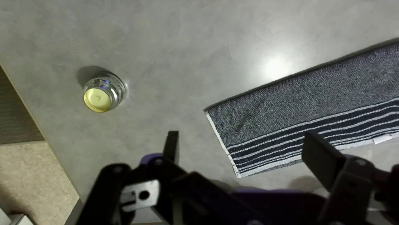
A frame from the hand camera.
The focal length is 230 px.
The towel at (296, 103) from the silver candle jar at (104, 92), distance? A rough figure will do.
0.42 metres.

The spot at pixel (230, 98) from the spot at pixel (242, 47), distance? A rough figure will do.
0.12 metres.

The spot at pixel (222, 51) from the spot at pixel (233, 42), distance? A rough figure will do.
0.03 metres.

